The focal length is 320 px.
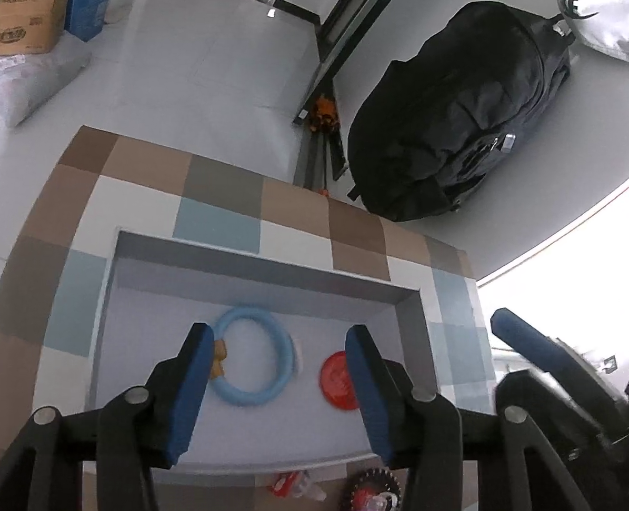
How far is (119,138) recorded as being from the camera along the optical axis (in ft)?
0.685

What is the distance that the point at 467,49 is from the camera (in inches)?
14.86

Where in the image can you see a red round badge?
[339, 379]

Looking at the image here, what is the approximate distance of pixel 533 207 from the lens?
402 mm

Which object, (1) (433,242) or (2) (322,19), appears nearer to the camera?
(1) (433,242)

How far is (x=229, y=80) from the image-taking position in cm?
103.8

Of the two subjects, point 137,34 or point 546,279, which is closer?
point 546,279

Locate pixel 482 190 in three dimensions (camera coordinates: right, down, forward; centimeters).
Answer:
(29.2, -10.9, 49.7)

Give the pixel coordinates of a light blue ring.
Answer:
(253, 357)

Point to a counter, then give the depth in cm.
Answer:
(220, 189), 23.9 cm

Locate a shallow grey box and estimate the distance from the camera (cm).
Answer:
(404, 302), 21.2 cm

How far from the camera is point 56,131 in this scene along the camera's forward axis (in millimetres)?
586

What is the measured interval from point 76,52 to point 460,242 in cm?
112.5

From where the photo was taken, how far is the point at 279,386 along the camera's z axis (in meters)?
0.179

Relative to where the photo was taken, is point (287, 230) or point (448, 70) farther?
point (448, 70)

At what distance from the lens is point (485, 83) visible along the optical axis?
350 millimetres

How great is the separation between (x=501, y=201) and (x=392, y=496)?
0.454 m

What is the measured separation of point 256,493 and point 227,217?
0.187 m

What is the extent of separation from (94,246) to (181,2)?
1807 millimetres

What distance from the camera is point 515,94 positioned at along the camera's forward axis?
330 mm

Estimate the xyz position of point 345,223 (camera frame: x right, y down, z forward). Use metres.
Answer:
(0.028, -0.029, 0.295)
